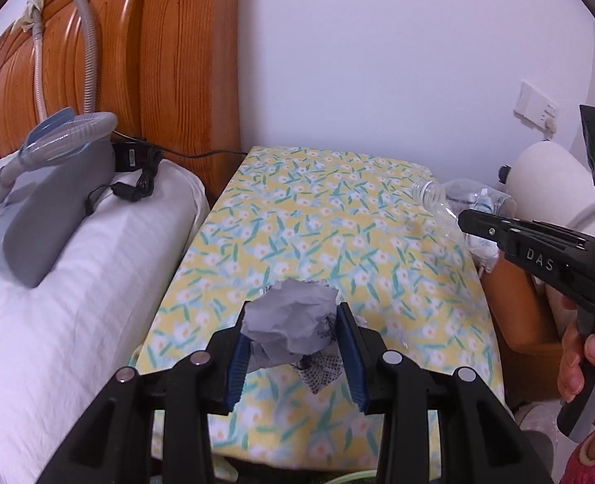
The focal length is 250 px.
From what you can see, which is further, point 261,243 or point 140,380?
point 261,243

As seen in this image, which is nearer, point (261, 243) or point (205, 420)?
point (205, 420)

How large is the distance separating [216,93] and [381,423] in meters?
0.475

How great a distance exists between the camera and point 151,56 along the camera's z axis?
27.7cm

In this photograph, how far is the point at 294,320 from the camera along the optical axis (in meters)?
0.086

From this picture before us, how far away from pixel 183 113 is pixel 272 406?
40.9 cm

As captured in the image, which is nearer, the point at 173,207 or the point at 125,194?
the point at 125,194

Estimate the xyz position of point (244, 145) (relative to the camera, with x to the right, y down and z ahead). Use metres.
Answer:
(-0.120, -0.220, 0.543)

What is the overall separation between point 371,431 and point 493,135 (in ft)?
2.141

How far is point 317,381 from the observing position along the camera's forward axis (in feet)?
0.391

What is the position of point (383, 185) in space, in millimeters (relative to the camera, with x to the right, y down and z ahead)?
(154, -102, 427)

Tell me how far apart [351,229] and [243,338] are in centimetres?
27.4

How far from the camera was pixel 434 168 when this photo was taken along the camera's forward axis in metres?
0.532

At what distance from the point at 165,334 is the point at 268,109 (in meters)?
0.463

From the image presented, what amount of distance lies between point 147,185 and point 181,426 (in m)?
0.317

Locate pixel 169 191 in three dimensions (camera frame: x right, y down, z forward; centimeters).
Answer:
(-18.2, -7.3, 32.3)

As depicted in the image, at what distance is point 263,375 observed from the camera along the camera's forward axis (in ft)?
0.651

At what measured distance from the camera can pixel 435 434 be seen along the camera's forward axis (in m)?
0.154

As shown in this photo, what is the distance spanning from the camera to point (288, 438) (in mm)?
160

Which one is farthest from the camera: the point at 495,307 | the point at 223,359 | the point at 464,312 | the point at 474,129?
the point at 474,129

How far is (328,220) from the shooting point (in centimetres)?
35.0

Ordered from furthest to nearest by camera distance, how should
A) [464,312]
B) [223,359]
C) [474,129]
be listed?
[474,129] > [464,312] > [223,359]

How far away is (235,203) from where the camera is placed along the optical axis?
36.1cm
